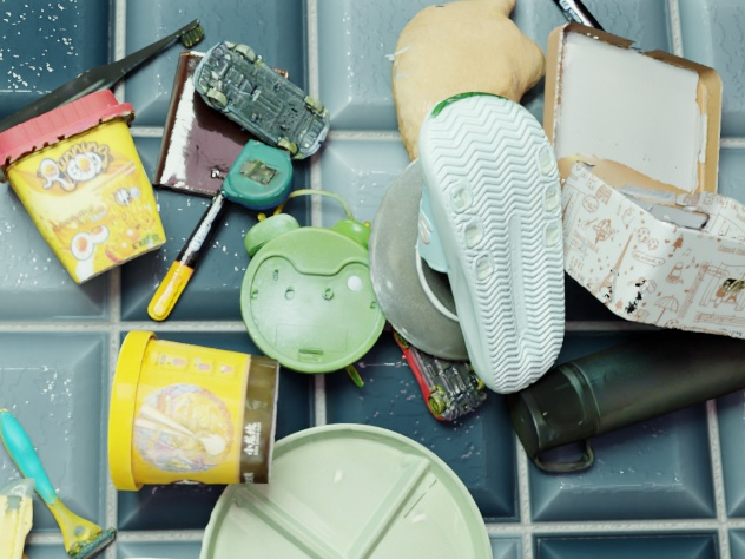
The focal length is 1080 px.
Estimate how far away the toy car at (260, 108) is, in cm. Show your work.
Edges: (203, 57), (319, 149)
True size ≈ 12.2 cm
Size in the image = √((319 - 203)² + (149 - 57)²) = 148 px
Depth = focal length · true size / size in the image = 1080 · 12.2 / 148 = 89.0 cm
